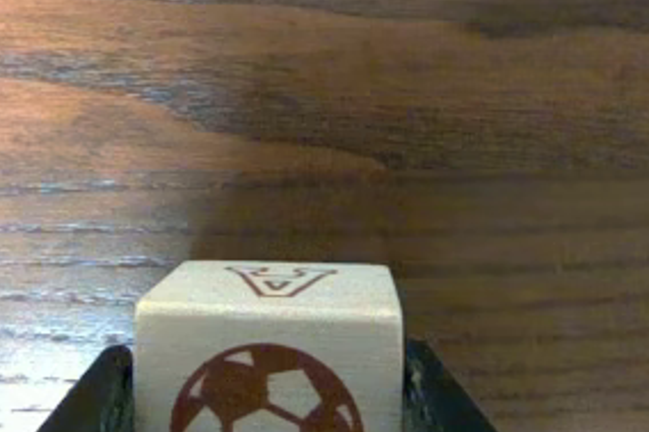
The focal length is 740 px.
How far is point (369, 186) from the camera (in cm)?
11.1
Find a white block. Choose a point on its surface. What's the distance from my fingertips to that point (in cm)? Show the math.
Where the fingertips would meet: at (252, 410), depth ~ 9.5 cm
White block: at (268, 346), depth ~ 8.2 cm
Forward = object depth - fingertip depth = 8.2 - 9.5 = -1.3 cm
Right of the fingertips ~ 0.2 cm
Down from the fingertips ~ -1.2 cm
Distance = sqrt(forward**2 + right**2 + down**2) = sqrt((-1.3)**2 + 0.2**2 + (-1.2)**2) = 1.8 cm
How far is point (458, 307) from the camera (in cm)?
11.0
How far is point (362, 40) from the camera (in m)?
0.112
